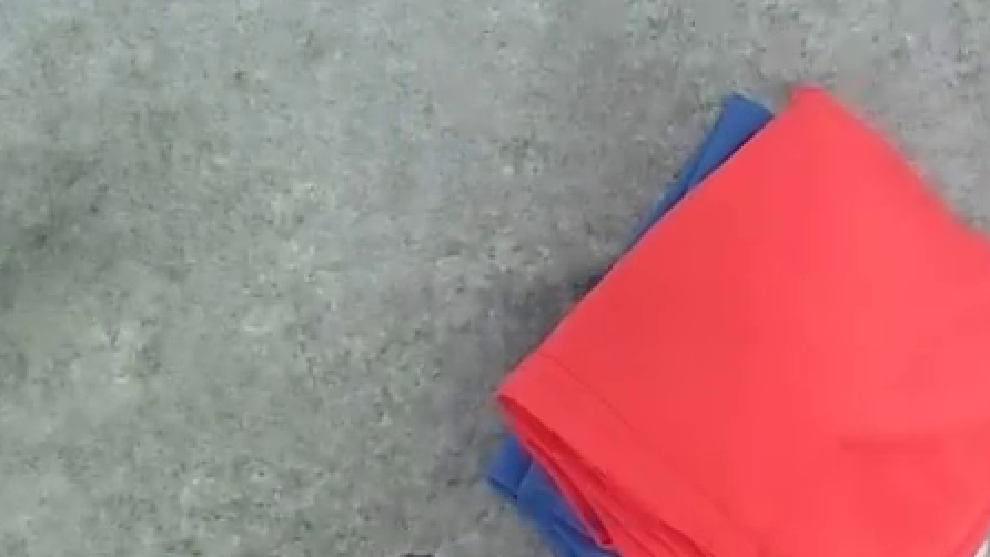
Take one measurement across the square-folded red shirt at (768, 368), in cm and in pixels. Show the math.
Real size ≈ 14.3 cm
Endpoints: (631, 250), (976, 547)
Apparent size = √((976 - 631)² + (547 - 250)²) = 455 px
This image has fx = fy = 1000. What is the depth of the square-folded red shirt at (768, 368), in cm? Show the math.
Depth = focal length × real size / apparent size = 1000 × 14.3 / 455 = 31.4 cm
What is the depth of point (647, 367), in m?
0.299
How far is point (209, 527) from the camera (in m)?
0.306
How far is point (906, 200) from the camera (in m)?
0.333
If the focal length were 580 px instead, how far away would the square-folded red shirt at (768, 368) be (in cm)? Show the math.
Depth = focal length × real size / apparent size = 580 × 14.3 / 455 = 18.2 cm
